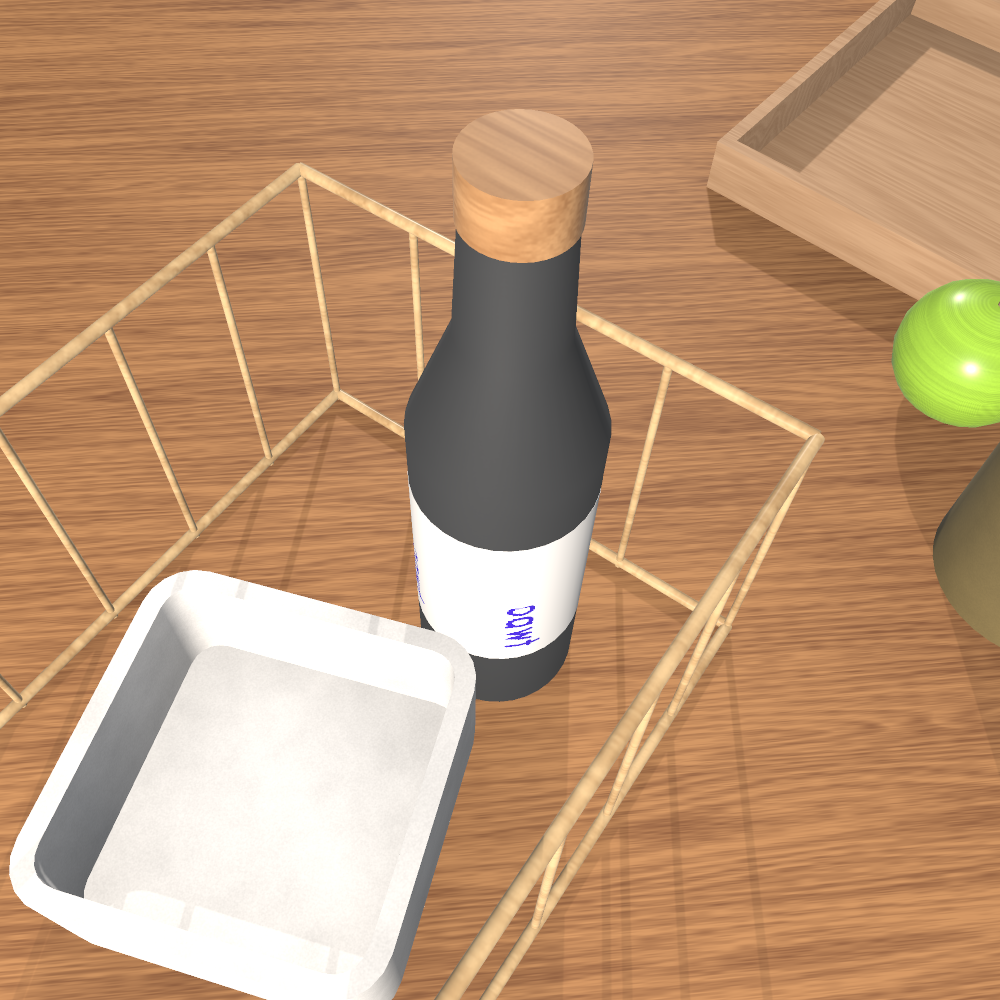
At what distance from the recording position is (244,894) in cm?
34.8

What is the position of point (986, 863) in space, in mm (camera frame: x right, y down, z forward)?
(174, 130, 364)

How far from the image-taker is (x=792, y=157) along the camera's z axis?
0.571m

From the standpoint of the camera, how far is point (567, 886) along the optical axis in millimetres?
352

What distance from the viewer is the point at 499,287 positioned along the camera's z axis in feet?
0.751

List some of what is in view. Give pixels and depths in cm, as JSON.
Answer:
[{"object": "bottle", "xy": [509, 409], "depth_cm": 25.8}]

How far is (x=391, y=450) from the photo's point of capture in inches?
17.96

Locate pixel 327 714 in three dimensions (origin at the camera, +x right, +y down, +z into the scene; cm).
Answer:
(-6.5, 8.1, 38.5)

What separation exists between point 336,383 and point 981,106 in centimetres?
42.5

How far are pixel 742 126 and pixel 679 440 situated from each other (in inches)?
7.68

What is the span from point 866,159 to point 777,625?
0.304 m

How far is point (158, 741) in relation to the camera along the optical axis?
0.377 meters

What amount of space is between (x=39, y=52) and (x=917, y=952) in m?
0.651

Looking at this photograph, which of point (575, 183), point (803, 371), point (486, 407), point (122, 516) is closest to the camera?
point (575, 183)

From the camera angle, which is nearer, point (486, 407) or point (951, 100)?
point (486, 407)

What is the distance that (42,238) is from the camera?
524 millimetres

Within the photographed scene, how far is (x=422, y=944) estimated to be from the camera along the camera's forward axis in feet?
1.129

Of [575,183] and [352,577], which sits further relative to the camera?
[352,577]
